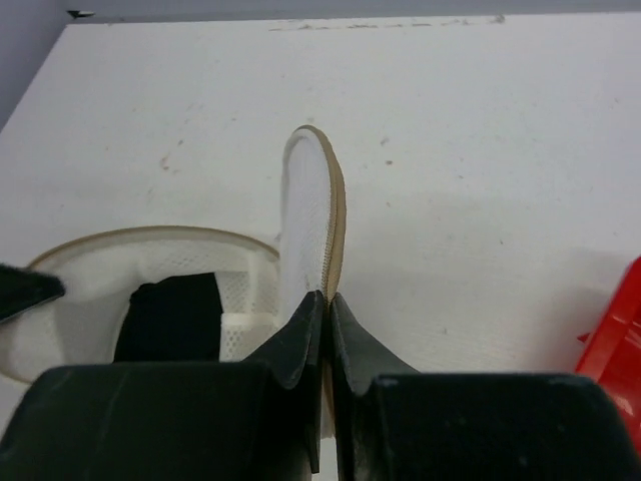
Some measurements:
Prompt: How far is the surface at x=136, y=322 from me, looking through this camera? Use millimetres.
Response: 316 mm

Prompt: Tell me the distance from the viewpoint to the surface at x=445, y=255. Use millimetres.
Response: 348 mm

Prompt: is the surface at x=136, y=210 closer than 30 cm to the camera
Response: nope

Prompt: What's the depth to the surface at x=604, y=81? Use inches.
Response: 14.9 in

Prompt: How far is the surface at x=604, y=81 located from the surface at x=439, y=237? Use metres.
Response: 0.228 m

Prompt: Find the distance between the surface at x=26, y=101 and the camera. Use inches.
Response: 22.5 in

